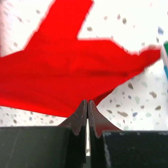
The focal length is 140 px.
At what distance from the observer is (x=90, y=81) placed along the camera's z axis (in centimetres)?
40.4

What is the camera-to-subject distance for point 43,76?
1.512 feet

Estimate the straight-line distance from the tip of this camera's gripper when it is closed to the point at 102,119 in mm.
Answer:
62

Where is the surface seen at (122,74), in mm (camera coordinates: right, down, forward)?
(107, -28, 379)

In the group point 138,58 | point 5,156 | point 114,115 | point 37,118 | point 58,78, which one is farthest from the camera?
point 37,118

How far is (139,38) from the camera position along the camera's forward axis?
1.231 feet

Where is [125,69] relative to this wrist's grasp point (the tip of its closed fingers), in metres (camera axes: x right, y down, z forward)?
(0.110, -0.059, 0.226)

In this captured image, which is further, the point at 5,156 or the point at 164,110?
the point at 164,110

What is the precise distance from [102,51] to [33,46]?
0.29 m

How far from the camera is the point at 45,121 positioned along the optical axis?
522 mm

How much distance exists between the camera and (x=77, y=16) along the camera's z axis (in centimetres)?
46.9

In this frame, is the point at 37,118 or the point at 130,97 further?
the point at 37,118

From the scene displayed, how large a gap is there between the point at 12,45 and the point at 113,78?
1.622ft

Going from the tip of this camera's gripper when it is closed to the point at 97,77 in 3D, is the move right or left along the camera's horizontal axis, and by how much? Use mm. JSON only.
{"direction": "right", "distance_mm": 35}

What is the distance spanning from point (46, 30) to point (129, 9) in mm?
311

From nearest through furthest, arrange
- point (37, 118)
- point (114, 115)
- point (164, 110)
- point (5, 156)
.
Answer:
point (5, 156), point (164, 110), point (114, 115), point (37, 118)

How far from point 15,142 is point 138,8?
0.45m

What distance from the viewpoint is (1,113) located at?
64.8cm

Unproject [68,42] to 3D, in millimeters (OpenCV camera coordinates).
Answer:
(-52, -140, 474)

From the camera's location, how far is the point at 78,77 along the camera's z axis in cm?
42.2

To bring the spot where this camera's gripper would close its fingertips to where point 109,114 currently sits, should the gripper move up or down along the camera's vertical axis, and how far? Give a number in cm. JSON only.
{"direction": "down", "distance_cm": 7.2}

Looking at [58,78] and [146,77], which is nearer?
[146,77]

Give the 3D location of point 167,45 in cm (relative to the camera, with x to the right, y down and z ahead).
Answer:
(18.1, -8.4, 29.0)

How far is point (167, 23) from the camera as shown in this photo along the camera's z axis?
1.131ft

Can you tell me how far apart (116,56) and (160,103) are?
0.17 metres

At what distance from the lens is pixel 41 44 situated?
530 millimetres

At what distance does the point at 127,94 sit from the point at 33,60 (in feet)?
1.14
